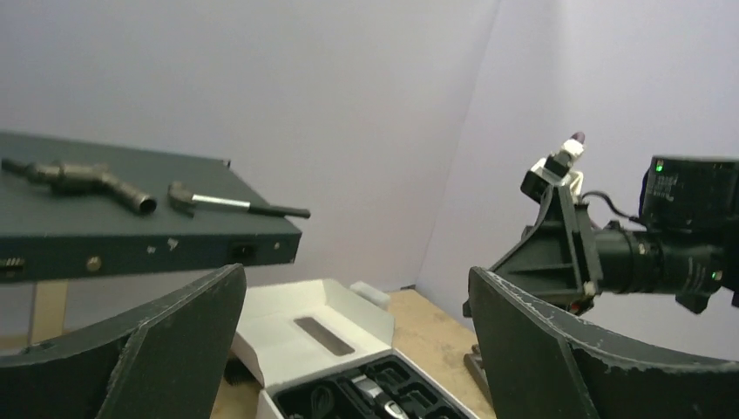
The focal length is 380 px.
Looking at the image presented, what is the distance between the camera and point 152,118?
58.3 centimetres

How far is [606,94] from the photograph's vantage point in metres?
0.78

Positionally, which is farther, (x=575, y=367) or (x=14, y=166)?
(x=14, y=166)

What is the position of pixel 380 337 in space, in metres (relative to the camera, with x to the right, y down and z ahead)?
(0.009, 0.240, 0.723)

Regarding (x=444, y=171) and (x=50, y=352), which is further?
(x=444, y=171)

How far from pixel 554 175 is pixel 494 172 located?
629 mm

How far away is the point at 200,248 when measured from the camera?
0.36 m

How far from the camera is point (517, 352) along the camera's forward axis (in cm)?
9.9

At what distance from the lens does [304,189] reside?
80.3cm

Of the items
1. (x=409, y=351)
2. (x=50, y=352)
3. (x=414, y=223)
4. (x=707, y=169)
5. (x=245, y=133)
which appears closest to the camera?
(x=50, y=352)

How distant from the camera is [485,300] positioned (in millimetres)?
126

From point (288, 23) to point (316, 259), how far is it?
504 mm

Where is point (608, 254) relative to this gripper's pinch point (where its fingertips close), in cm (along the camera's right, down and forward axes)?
(20.1, 1.0, 15.9)

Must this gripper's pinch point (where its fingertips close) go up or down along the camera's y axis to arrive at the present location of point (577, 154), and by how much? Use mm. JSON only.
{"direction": "up", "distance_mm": 81}

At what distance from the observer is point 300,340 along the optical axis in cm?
66.5

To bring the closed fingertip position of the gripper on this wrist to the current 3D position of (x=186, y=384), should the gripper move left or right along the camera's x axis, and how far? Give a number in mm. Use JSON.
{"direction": "left", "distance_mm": 43}

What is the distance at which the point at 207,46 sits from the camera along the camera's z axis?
0.59 m

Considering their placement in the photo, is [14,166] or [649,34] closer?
[14,166]

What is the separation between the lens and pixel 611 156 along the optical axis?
0.77m

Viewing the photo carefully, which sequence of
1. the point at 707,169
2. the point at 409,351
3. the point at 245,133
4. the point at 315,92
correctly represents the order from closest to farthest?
the point at 707,169
the point at 245,133
the point at 315,92
the point at 409,351

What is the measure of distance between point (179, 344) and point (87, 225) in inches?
11.32

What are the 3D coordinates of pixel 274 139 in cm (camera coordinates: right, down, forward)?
(-19.4, -14.1, 72.0)

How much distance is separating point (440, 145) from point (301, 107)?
435 millimetres

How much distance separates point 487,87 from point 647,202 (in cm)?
75.9

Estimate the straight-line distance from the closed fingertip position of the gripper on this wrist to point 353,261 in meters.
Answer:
0.83

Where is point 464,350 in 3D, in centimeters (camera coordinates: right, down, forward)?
(20.7, 32.1, 87.3)

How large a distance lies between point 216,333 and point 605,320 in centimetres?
85.5
